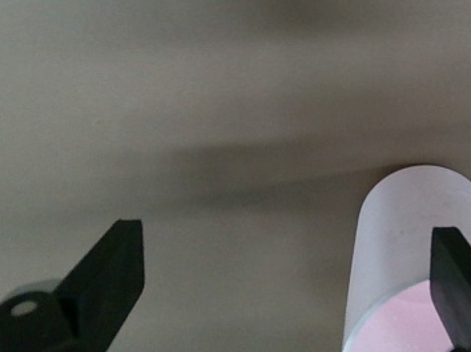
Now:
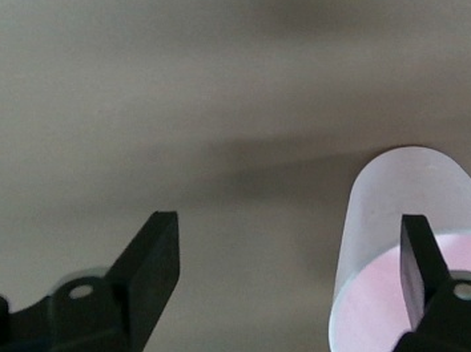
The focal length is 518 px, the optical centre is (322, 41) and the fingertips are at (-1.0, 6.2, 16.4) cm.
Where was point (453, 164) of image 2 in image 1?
[470, 186]
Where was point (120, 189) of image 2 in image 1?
[112, 196]
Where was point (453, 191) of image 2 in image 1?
out of view
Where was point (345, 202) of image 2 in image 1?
[353, 225]
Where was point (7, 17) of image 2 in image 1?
out of view
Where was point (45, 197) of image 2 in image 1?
[34, 204]
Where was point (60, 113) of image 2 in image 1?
[53, 117]
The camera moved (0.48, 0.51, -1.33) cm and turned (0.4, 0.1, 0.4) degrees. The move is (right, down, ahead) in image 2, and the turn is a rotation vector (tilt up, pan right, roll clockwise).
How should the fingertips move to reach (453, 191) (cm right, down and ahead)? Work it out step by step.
In image 1: out of view, so can't triangulate
Estimated depth ≈ 18.3 cm
Right of the camera = (x - centre x) × depth / focal length = (453 - 322) × 18.3 / 518 = 4.6 cm
Down from the camera = (y - centre y) × depth / focal length = (191 - 41) × 18.3 / 518 = 5.3 cm
From the fingertips = (right, down, depth) - fingertips = (4.6, 5.3, 18.3) - (-1.0, 6.2, 16.4) = (5.6, -0.9, 1.9) cm
Between the fingers? no
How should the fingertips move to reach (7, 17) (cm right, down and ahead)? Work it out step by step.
In image 1: out of view, so can't triangulate
Estimated depth ≈ 22.1 cm
Right of the camera ≈ -13.6 cm
Down from the camera ≈ -1.0 cm
From the fingertips = (right, down, depth) - fingertips = (-13.6, -1.0, 22.1) - (-1.0, 6.2, 16.4) = (-12.6, -7.2, 5.7) cm
Between the fingers? no
